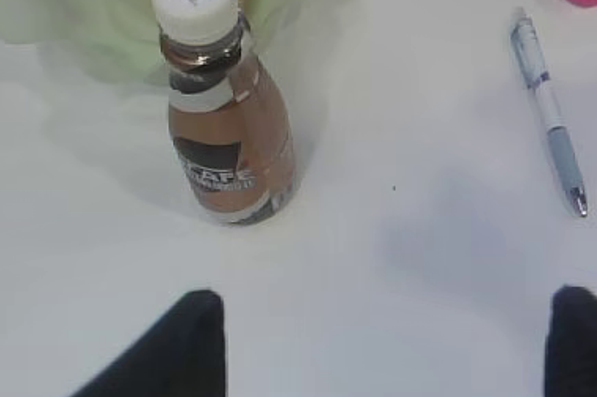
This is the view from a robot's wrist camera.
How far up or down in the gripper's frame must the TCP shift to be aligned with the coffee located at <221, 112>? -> Down by 39 mm
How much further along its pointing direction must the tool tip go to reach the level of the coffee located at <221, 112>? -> 221 mm
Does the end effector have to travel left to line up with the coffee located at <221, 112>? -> Yes
